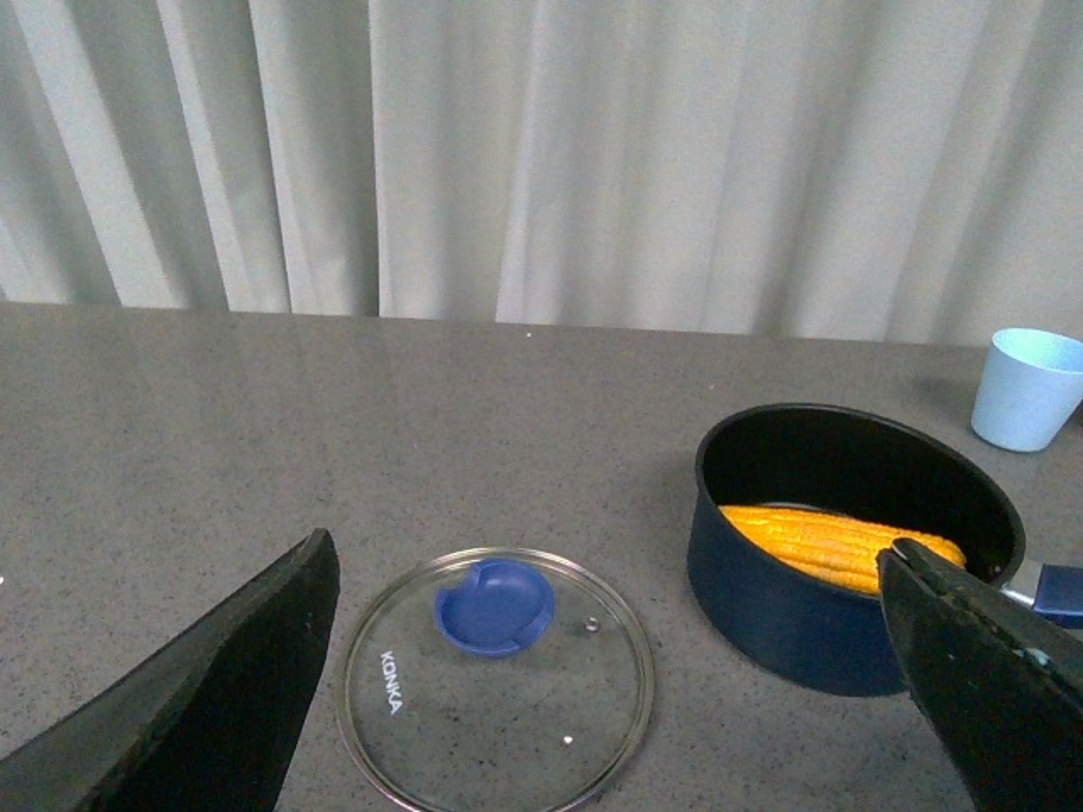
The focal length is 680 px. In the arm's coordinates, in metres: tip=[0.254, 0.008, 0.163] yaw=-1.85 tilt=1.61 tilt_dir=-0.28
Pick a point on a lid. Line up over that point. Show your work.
Lid: at (513, 711)
Where the gripper would land: below the picture
Offset right in the picture ≈ -0.014 m
Offset up in the picture ≈ 0.151 m
Picture right, in the arm's axes = (cos(yaw), sin(yaw)) = (cos(-1.85), sin(-1.85)) = (-0.276, -0.961)
Picture up, in the arm's axes = (-sin(yaw), cos(yaw)) = (0.961, -0.276)
Move = offset right × picture right + offset up × picture up = -0.014 × (-0.276, -0.961) + 0.151 × (0.961, -0.276) = (0.149, -0.028) m
Goal = tip + move = (0.254, 0.008) + (0.149, -0.028) = (0.403, -0.020) m
Length of the move = √(0.149² + (-0.028)²) = 0.152 m
Already lined up (within 0.02 m)? 0.152 ≥ 0.02, so no
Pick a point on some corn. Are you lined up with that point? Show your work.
Corn: at (833, 548)
Where the gripper would land: below the picture
Offset right in the picture ≈ 0.159 m
Offset up in the picture ≈ 0.212 m
Picture right, in the arm's axes = (cos(yaw), sin(yaw)) = (cos(-1.85), sin(-1.85)) = (-0.276, -0.961)
Picture up, in the arm's axes = (-sin(yaw), cos(yaw)) = (0.961, -0.276)
Move = offset right × picture right + offset up × picture up = 0.159 × (-0.276, -0.961) + 0.212 × (0.961, -0.276) = (0.160, -0.211) m
Goal = tip + move = (0.254, 0.008) + (0.160, -0.211) = (0.414, -0.203) m
Length of the move = √(0.160² + (-0.211)²) = 0.265 m
Lined up (within 0.02 m)? 0.265 ≥ 0.02, so no
